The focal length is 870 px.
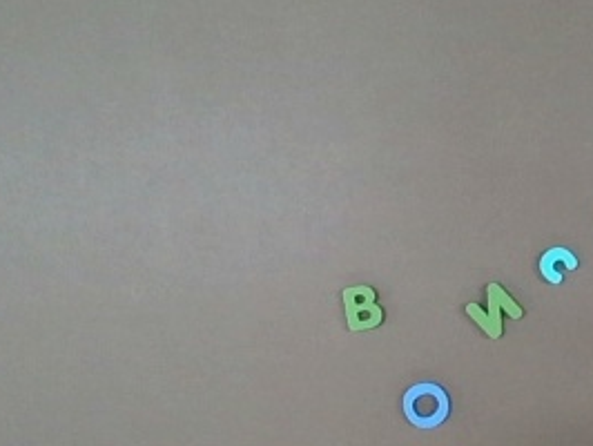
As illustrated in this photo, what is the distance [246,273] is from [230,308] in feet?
0.092

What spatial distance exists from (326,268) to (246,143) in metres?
0.104

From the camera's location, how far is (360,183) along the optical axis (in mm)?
619

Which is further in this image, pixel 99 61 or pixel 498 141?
pixel 99 61

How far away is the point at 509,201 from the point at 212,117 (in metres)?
0.218

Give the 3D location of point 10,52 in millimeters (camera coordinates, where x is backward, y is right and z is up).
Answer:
(-664, -198, 118)

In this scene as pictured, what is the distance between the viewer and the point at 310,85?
626 mm

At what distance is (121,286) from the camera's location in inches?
25.47

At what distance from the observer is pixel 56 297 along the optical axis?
2.150 ft

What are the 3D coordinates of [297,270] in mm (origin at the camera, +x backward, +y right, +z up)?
(-626, 2, -35)

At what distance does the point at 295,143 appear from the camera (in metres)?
0.628

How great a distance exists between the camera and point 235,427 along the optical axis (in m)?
0.631

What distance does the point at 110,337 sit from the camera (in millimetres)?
648

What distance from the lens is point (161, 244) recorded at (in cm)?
64.3

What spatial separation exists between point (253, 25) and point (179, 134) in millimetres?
92

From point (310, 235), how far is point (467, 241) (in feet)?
0.364

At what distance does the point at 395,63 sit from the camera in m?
0.616

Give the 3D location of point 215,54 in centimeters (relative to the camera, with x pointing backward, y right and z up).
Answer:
(-63.8, -5.4, 11.6)

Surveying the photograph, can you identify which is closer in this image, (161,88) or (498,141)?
(498,141)

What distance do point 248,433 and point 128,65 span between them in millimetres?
275
